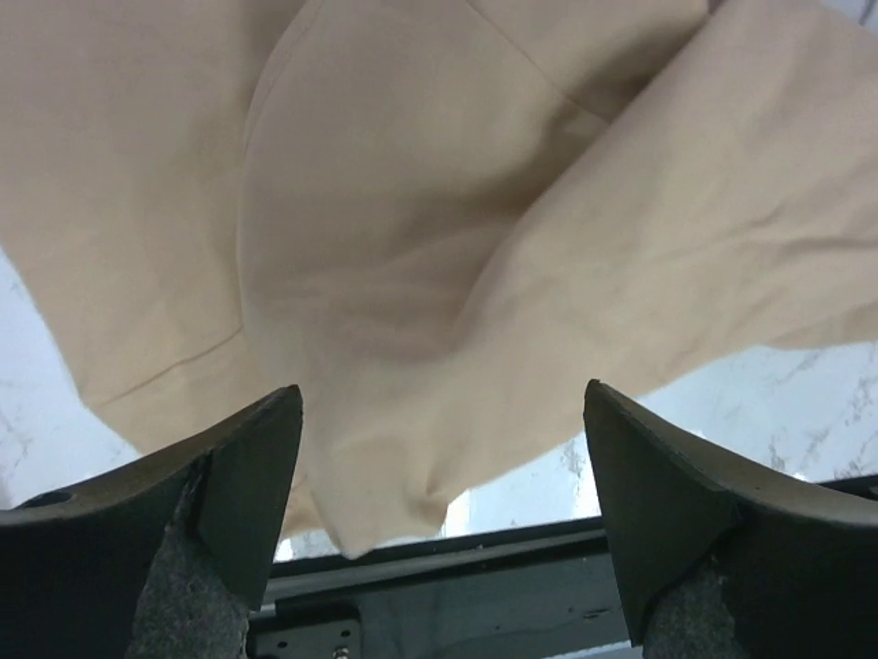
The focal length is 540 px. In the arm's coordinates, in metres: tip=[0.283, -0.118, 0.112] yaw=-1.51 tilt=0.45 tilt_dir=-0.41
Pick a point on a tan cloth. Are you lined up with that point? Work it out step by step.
Tan cloth: pixel (461, 250)
Spot straight below the gripper: (392, 266)
Gap right in the picture ≈ 0.024 m
Gap up in the picture ≈ 0.017 m
Picture right, in the arm's axes = (cos(yaw), sin(yaw)) = (cos(-1.51), sin(-1.51)) = (0.061, -0.998)
Picture up, in the arm's axes = (-sin(yaw), cos(yaw)) = (0.998, 0.061)
Move = gap right × picture right + gap up × picture up = 0.024 × (0.061, -0.998) + 0.017 × (0.998, 0.061) = (0.018, -0.023) m
Goal = tip + move = (0.283, -0.118) + (0.018, -0.023) = (0.301, -0.141) m
Distance to move = √(0.018² + (-0.023)²) = 0.029 m
Lined up (within 0.02 m)? 0.029 ≥ 0.02, so no
